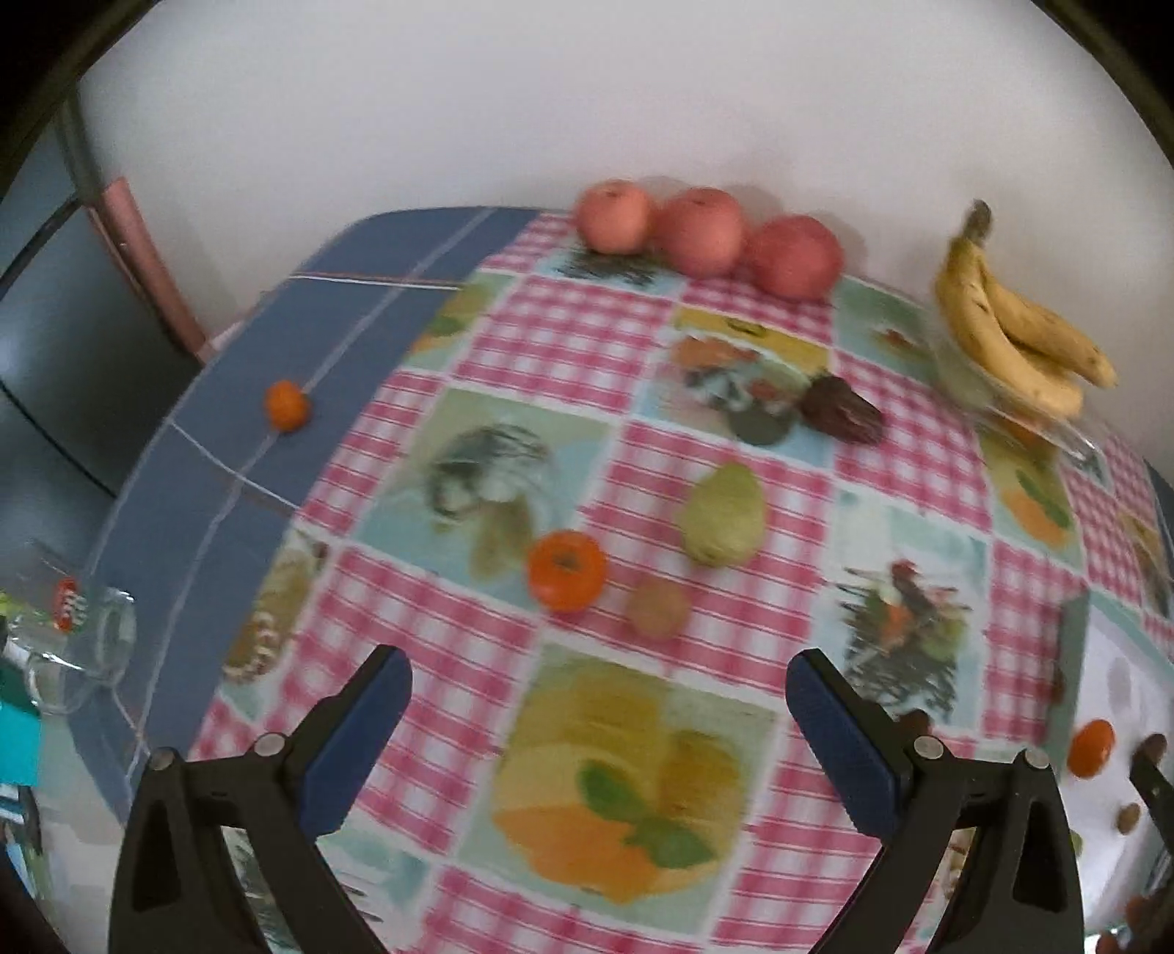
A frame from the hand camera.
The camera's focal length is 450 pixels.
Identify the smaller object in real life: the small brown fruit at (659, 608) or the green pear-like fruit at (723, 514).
The small brown fruit
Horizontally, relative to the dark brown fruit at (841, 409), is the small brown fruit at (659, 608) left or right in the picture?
Left
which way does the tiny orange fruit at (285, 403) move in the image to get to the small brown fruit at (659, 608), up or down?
Down
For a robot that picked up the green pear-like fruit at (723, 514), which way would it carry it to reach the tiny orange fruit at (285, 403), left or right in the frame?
Left
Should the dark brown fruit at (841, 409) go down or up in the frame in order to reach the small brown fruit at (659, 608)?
Down
